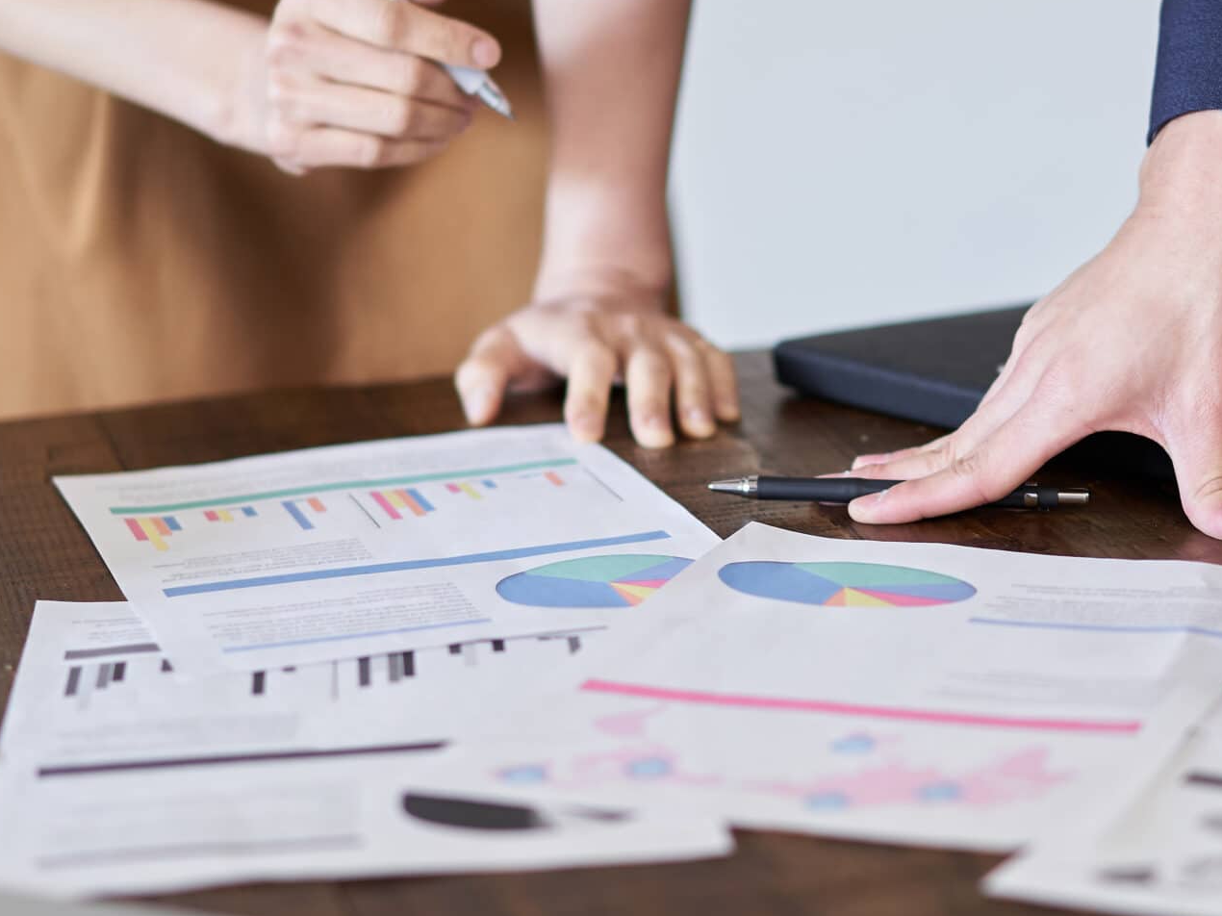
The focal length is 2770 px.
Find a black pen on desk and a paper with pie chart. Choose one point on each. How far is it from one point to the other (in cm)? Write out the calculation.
Black pen on desk: pixel (872, 488), depth ≈ 99.3 cm
Paper with pie chart: pixel (881, 687), depth ≈ 81.0 cm
Offset in the image plane ≈ 5.0 cm
Depth offset = 99.3 − 81.0 = 18.3 cm
Distance = √(offset in the image plane² + depth offset²) = √(5.0² + 18.3²) = 19.0 cm
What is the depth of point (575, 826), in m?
0.742
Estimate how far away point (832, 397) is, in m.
1.165
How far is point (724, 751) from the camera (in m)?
0.776
